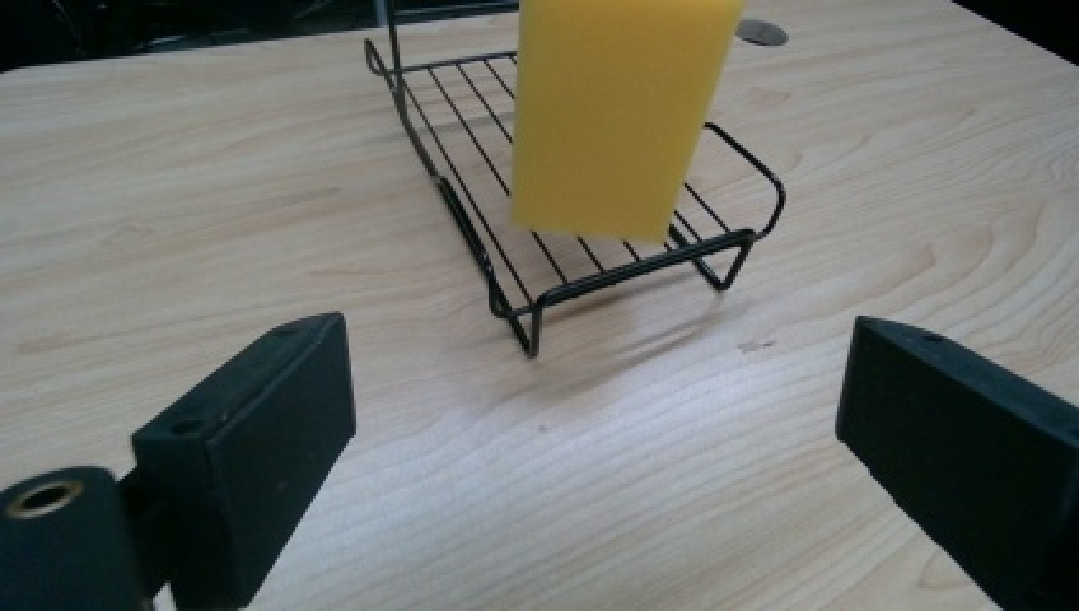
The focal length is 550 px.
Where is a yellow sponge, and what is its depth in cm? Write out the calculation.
Pixel: (619, 57)
Opposite edges: (517, 111), (703, 121)
Size in pixels = √((703 - 517)² + (121 - 111)²) = 186 px
Actual size ≈ 6.6 cm
Depth = focal length × actual size / size in pixels = 550 × 6.6 / 186 = 19.5 cm
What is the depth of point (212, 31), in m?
1.614
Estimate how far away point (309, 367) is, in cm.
8.0
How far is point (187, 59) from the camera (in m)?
0.371
